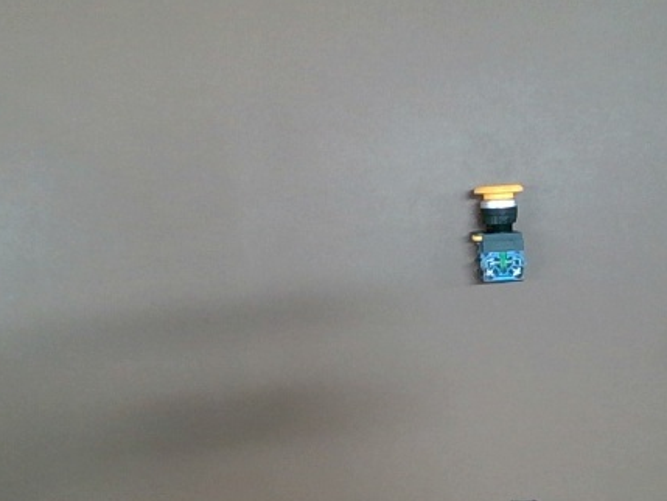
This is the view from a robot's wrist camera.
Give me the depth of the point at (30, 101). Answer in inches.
20.4 inches
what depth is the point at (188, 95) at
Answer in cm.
50.8 centimetres
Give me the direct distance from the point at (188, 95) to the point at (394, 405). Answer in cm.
30.8 centimetres
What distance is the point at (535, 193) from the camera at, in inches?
19.3 inches
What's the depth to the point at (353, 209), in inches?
19.8 inches
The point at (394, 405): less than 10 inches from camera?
no
